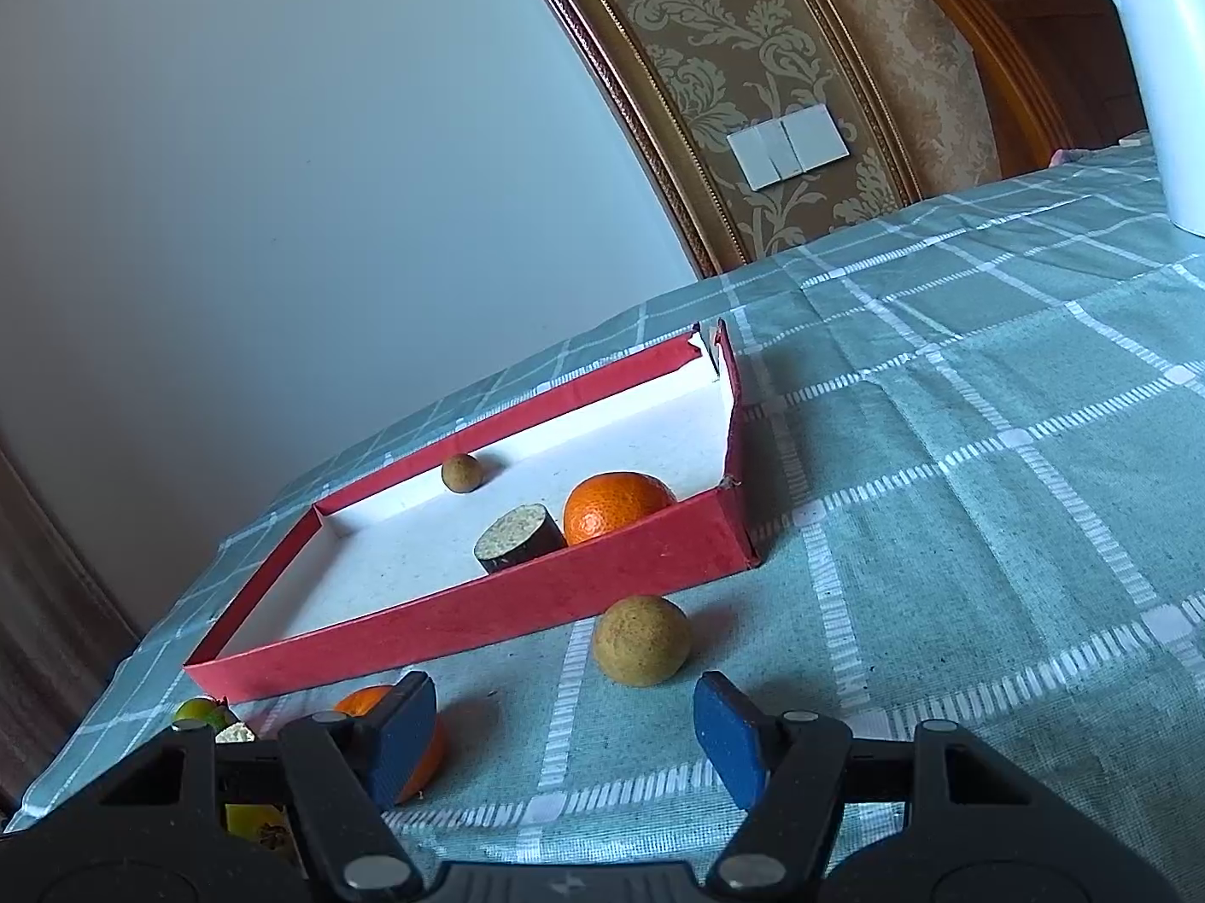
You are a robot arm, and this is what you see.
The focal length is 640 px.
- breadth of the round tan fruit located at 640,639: 29 mm.
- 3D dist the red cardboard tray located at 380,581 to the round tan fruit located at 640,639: 220 mm.
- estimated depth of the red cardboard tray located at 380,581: 360 mm.
